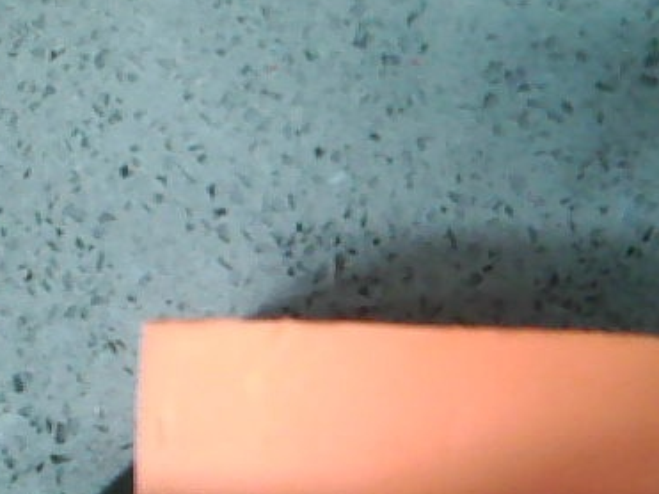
Give an estimate of the distance between the spot at pixel <63, 119> and the spot at pixel <219, 422>. Report lengths in cm.
9.2

How far is the spot at pixel <507, 169> from me, looking through this camera (cm)?
16.1

Under 30 cm from the camera, the spot at pixel <63, 119>? Yes or no?
Yes

is the spot at pixel <123, 436> nearer to camera compared to the spot at pixel <219, 422>
Yes or no?
No

So how far is the spot at pixel <507, 169> from the spot at pixel <420, 283> (cm)?
2.7

How far is the spot at pixel <157, 41> from where the picture was taken (cm)?
16.7

how far away is the spot at pixel <39, 98> from the camera in this shot
Report lengths in cm.
16.7

Estimate the real-world distance between the spot at pixel <123, 436> and the spot at pixel <157, 41>. Report lengths in cm.
7.2

